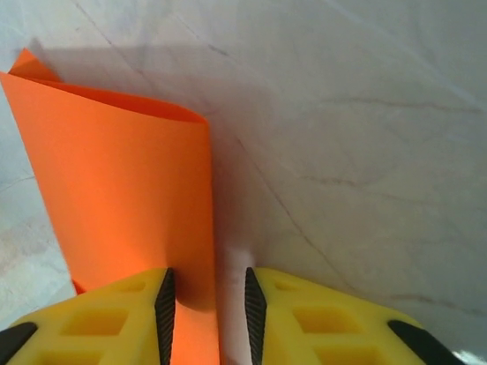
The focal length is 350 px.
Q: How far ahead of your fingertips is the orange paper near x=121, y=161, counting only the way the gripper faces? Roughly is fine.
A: 21 mm
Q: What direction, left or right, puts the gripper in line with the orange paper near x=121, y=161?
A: Left
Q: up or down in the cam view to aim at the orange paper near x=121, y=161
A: Up
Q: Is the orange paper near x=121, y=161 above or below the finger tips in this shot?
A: Above
